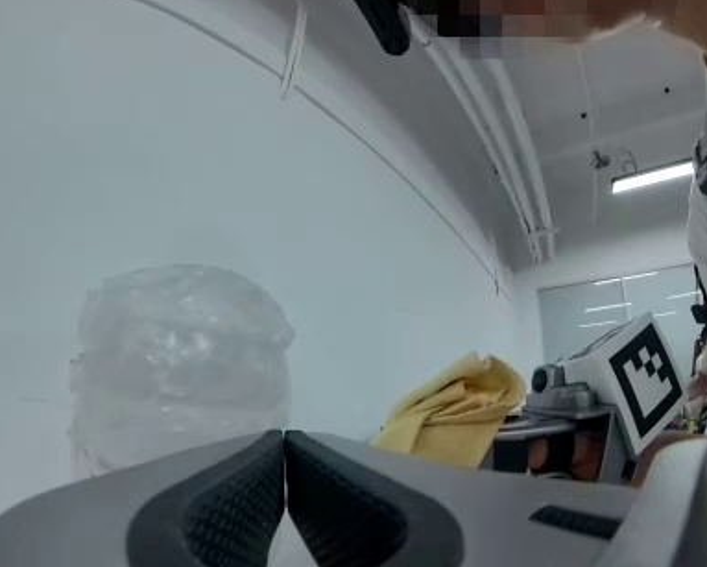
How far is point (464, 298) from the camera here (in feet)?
5.36

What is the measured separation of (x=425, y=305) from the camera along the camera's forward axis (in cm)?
118.2

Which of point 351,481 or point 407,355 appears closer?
point 351,481

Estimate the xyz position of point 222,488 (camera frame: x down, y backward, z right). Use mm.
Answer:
(56, -59, -33)

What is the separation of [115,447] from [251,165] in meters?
0.62

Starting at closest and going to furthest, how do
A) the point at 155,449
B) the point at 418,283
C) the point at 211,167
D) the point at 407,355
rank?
1. the point at 155,449
2. the point at 211,167
3. the point at 407,355
4. the point at 418,283

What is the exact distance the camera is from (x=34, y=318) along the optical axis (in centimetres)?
22.0

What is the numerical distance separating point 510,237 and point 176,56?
13.206 feet

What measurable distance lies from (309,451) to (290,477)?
0.02 metres

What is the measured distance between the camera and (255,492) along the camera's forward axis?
7.4 centimetres

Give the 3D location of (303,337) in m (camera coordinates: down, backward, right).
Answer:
(0.125, -0.632, -0.113)

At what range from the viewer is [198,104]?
51.3 cm

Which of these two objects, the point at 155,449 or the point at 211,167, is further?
the point at 211,167

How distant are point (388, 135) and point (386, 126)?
0.06 m

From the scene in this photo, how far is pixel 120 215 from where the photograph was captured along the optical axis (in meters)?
0.35

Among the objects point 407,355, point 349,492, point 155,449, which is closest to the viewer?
point 349,492

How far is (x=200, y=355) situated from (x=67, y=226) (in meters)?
0.34

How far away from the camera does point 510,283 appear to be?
10.371 ft

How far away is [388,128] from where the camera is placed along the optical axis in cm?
128.6

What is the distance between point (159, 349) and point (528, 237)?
3492mm

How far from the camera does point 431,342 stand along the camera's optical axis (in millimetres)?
1170

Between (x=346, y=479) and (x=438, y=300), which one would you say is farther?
(x=438, y=300)

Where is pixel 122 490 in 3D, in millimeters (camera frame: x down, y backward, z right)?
(55, -45, -57)
